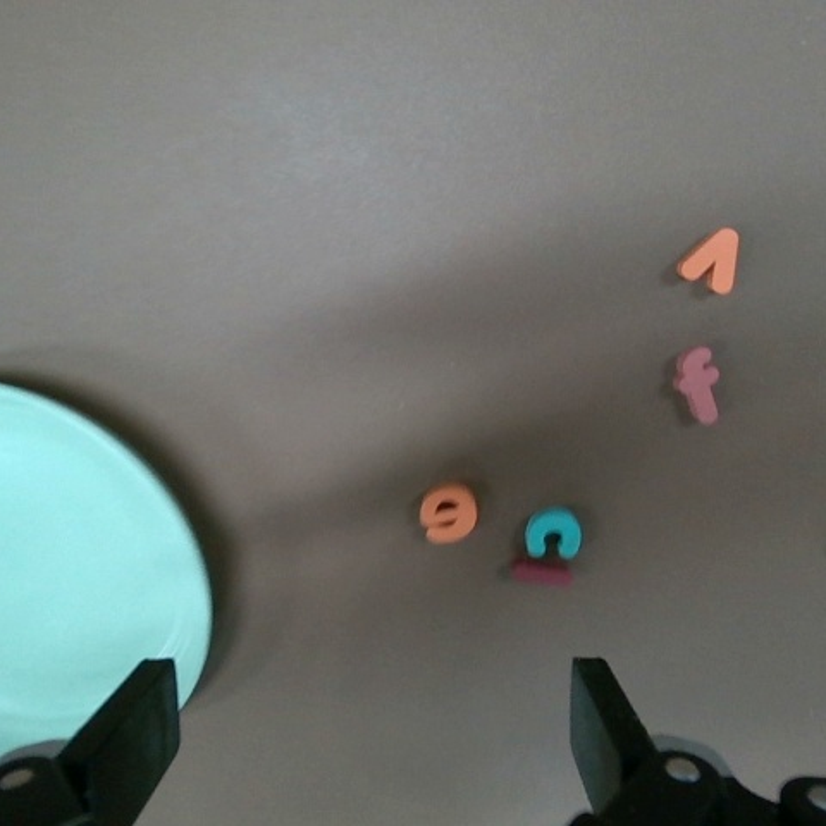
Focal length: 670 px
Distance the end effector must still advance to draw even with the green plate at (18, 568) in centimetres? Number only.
14.4
